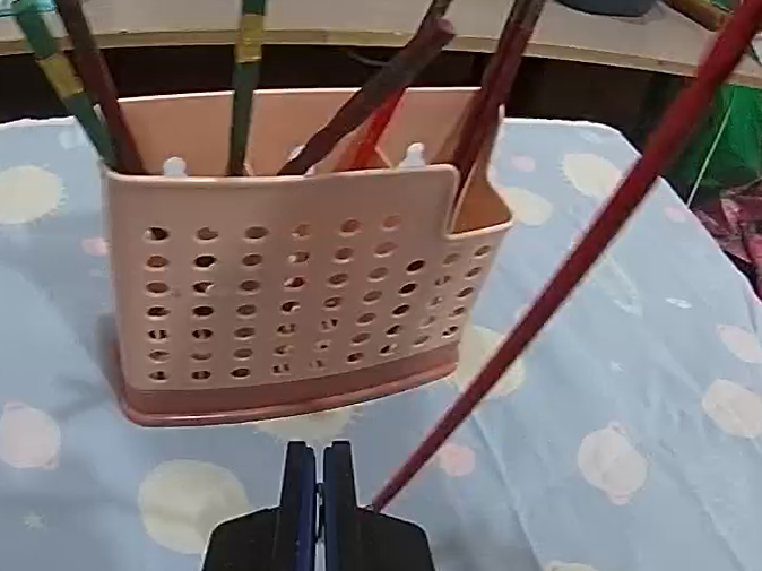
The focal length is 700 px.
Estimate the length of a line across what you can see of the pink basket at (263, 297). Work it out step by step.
Real size ~ 15.8 cm
Edges: (300, 91), (319, 409)
Size in the image = sqrt((319 - 300)**2 + (409 - 91)**2) = 319 px
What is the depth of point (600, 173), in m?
0.555
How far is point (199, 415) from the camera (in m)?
0.334
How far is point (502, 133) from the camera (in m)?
0.575
